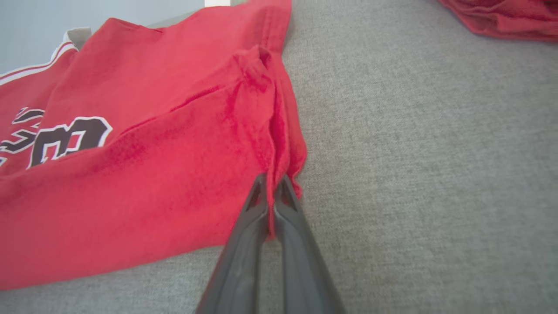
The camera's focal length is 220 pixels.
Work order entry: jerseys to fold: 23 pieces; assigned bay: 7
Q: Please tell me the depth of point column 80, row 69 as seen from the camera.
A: approximately 18.4 cm
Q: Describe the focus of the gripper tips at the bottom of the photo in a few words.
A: Blurry toward the bottom edge
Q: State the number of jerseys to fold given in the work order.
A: 23 pieces
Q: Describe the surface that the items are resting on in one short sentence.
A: The items are on a flat, plain grey surface.
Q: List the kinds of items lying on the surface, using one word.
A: Clothing
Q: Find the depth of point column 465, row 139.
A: approximately 10.0 cm
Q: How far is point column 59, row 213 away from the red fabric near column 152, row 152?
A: approximately 6.7 cm
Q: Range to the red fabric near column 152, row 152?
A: approximately 12.7 cm
